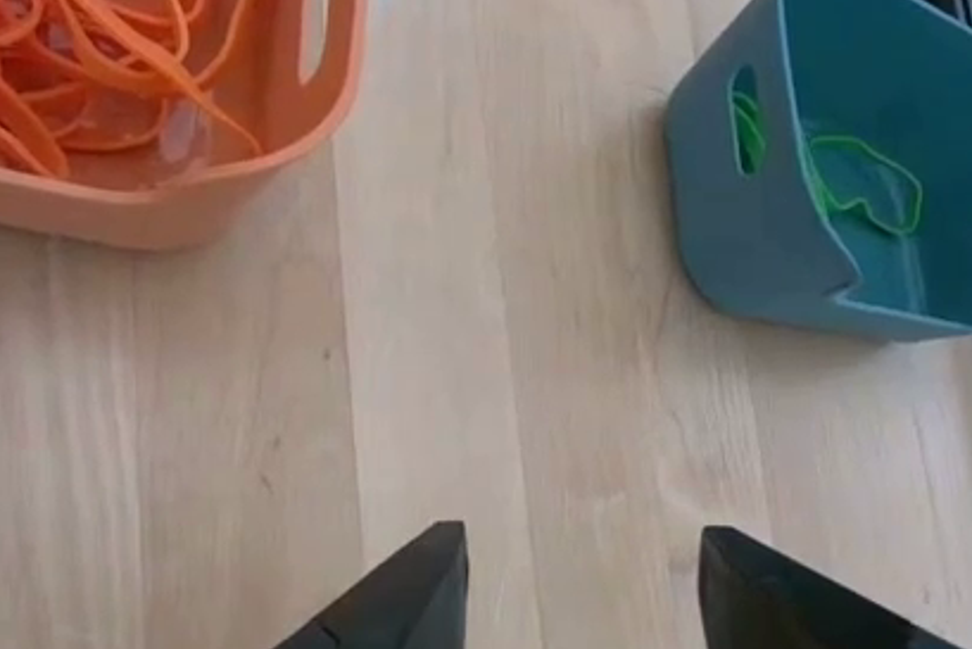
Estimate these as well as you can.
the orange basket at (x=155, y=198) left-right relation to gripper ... left
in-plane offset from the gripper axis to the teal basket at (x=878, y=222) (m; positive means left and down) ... (-0.135, -0.023)
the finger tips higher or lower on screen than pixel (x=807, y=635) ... higher
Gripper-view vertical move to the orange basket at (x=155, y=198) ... up
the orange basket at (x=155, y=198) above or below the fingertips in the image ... above
